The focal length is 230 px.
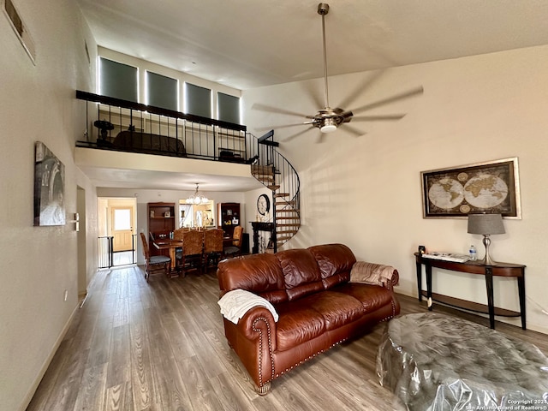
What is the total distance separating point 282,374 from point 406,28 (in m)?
4.07

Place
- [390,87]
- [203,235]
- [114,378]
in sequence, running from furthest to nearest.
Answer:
[203,235] → [390,87] → [114,378]

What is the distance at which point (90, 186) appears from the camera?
512cm

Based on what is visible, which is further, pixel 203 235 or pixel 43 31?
pixel 203 235

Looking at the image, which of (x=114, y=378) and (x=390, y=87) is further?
(x=390, y=87)

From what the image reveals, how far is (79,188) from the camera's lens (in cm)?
405

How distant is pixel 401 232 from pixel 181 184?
17.9 feet

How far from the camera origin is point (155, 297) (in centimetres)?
414

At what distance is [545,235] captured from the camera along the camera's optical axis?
8.82 ft

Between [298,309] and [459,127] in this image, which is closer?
[298,309]

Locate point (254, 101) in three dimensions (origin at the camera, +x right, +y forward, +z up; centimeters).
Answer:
(-64, 754, 347)

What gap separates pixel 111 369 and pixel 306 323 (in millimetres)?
1981

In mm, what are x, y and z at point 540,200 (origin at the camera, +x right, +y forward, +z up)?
(3196, 2705, 56)

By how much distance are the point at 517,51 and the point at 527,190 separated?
1.72 meters

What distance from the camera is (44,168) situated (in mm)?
2139

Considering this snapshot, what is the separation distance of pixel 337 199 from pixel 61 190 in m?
4.59

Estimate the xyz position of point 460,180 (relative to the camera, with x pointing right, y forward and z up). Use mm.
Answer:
(2732, 3312, 371)

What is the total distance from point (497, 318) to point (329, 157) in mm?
3839

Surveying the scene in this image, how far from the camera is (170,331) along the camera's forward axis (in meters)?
2.93

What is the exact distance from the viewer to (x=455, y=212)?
3.36 metres

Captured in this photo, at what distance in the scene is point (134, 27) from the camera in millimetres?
4547

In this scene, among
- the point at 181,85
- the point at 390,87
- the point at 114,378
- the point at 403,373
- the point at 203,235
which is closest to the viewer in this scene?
the point at 403,373

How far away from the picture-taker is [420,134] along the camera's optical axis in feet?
12.1
